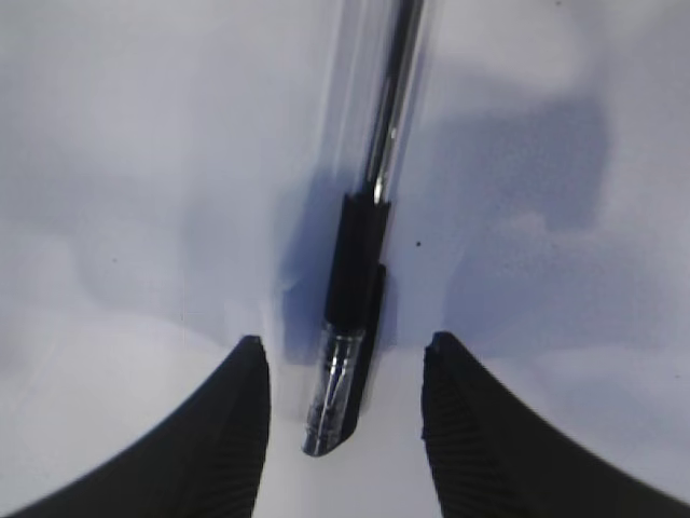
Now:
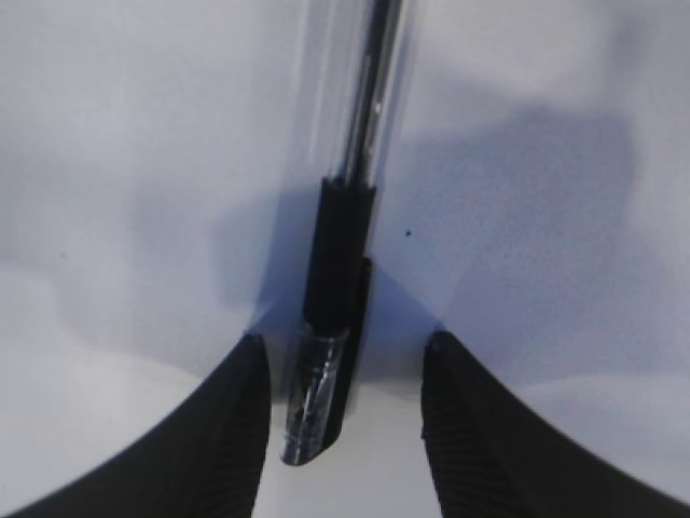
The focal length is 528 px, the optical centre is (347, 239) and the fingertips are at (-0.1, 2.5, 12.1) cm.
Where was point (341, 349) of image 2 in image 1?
[357, 348]
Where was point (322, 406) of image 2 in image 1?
[341, 400]
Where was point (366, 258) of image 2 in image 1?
[381, 265]
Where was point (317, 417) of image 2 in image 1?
[335, 410]
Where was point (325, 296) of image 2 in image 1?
[344, 297]
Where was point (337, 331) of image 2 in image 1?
[355, 331]
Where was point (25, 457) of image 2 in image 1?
[66, 437]
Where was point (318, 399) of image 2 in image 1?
[337, 394]
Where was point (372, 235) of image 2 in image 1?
[387, 244]
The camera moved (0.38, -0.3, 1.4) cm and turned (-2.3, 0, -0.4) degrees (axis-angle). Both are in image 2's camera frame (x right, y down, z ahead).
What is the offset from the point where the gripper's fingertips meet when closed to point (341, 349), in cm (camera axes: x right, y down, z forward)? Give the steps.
In image 1: (357, 348)
Lens distortion: small
Without the rotation = (357, 348) rotated by (2.3, 0, 0.4) degrees = (356, 326)
Disparity in y = 326 - 349 = -23 px
Pixels from centre = 326 - 239 = 87 px
Depth = (focal length * move down - pixels from centre * move ahead) / disparity = (528 * (-0.3) - 87 * 1.4) / (-23) = (-158.4 - 121.8) / (-23) = -280.2 / (-23) = 12.2 cm
Right of the camera = (x - centre x) * depth / focal length = (341 - 347) * 12.2 / 528 = -0.1 cm
Down from the camera = (y - centre y) * depth / focal length = (349 - 239) * 12.2 / 528 = 2.5 cm
From the fingertips = (right, down, depth) - fingertips = (-0.1, 2.5, 12.2) - (-0.1, 2.5, 12.1) = (0.0, 0.0, 0.1) cm
Between the fingers? yes
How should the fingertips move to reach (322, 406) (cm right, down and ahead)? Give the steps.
In image 1: (341, 400)
Lens distortion: small
Without the rotation = (341, 400) rotated by (2.3, 0, 0.4) degrees = (340, 377)
Disparity in y = 377 - 406 = -29 px
Pixels from centre = 377 - 239 = 138 px
Depth = (focal length * move down - pixels from centre * move ahead) / disparity = (528 * (-0.3) - 138 * 1.4) / (-29) = (-158.4 - 193.2) / (-29) = -351.6 / (-29) = 12.1 cm
Right of the camera = (x - centre x) * depth / focal length = (322 - 347) * 12.1 / 528 = -0.6 cm
Down from the camera = (y - centre y) * depth / focal length = (406 - 239) * 12.1 / 528 = 3.8 cm
From the fingertips = (right, down, depth) - fingertips = (-0.6, 3.8, 12.1) - (-0.1, 2.5, 12.1) = (-0.5, 1.3, 0.0) cm
Between the fingers? maybe
